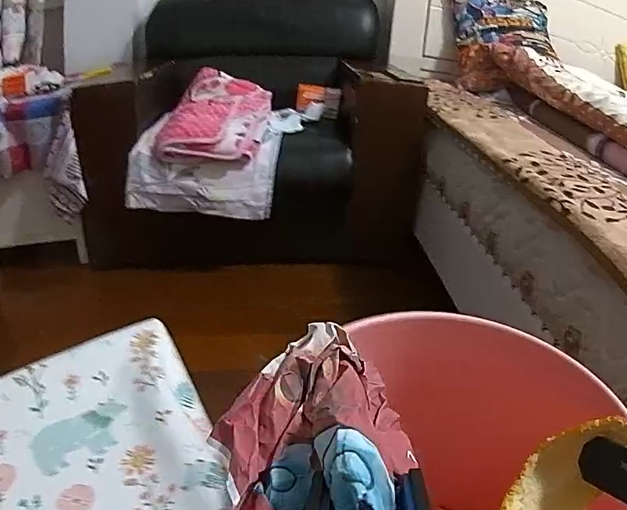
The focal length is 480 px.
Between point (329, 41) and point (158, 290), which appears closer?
point (158, 290)

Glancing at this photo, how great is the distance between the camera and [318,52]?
61.38 inches

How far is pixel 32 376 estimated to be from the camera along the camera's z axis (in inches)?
10.99

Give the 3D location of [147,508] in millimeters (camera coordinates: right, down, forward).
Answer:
(-91, 126, 216)

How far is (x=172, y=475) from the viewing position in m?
0.232

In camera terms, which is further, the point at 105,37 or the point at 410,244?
the point at 105,37

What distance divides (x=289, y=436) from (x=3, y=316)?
4.437ft

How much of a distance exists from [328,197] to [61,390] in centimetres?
100.9

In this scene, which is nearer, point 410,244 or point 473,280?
point 473,280

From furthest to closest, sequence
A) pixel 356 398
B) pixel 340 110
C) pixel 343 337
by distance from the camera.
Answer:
pixel 340 110, pixel 343 337, pixel 356 398

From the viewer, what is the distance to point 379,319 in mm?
303

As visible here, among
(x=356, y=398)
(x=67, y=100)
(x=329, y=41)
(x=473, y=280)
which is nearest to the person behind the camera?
(x=356, y=398)

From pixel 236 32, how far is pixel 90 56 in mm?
580

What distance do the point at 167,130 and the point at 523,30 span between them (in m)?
1.240

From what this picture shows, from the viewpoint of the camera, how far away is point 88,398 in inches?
10.95

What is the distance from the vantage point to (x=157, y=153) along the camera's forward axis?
1.139 meters

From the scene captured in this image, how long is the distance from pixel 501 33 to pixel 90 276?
1.541 metres

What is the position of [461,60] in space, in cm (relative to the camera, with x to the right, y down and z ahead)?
(48.4, -70.5, 154.2)

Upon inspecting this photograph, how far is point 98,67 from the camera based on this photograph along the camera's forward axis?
160.2 centimetres

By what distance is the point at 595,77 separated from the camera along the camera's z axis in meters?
1.378

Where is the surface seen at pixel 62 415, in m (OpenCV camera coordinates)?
(-0.163, 0.092, 0.265)

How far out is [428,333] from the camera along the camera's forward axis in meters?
0.314

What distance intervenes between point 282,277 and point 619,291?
3.029 feet
